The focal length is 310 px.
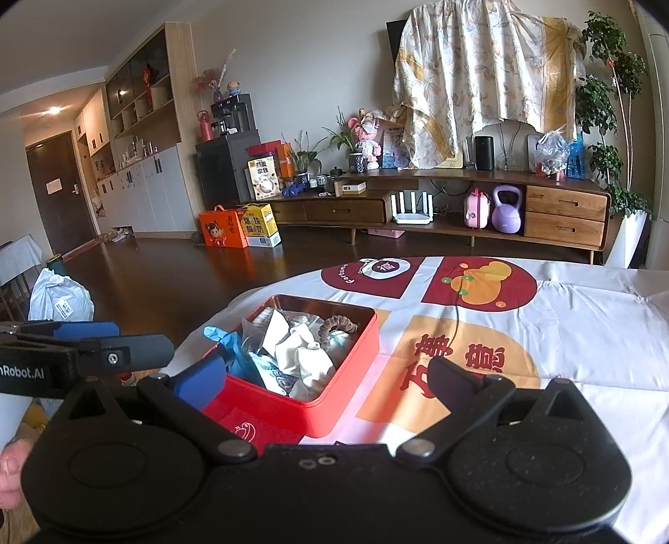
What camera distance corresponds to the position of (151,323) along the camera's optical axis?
1.681 metres

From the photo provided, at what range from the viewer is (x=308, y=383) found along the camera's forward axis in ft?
1.081

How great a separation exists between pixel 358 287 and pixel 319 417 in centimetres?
34.1

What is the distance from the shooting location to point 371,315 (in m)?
0.426

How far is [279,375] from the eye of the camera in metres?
0.359

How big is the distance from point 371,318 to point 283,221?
1.992m

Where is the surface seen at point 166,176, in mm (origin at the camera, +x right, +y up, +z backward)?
(-1662, 1126, -2760)

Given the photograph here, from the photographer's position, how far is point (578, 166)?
131.2cm

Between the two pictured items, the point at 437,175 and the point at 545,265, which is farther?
the point at 437,175

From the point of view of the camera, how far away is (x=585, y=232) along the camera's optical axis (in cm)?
125.3

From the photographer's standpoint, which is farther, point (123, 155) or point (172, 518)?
point (123, 155)

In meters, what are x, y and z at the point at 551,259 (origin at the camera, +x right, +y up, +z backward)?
(1.263, 0.149, -1.430)

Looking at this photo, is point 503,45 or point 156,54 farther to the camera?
point 156,54

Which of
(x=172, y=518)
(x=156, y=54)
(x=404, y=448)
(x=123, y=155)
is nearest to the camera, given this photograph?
(x=172, y=518)

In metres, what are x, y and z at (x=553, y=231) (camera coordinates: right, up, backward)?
(1.235, 0.300, -1.363)

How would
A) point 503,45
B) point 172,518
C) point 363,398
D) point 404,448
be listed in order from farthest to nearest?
point 503,45, point 363,398, point 404,448, point 172,518

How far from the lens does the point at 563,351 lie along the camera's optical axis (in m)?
0.354

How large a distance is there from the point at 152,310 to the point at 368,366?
73.15 inches

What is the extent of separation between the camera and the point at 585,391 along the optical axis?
0.903 ft

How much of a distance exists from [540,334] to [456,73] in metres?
1.725

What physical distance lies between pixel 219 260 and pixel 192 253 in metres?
0.474

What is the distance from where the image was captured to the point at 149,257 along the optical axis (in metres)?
2.770

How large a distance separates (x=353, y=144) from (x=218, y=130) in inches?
47.46
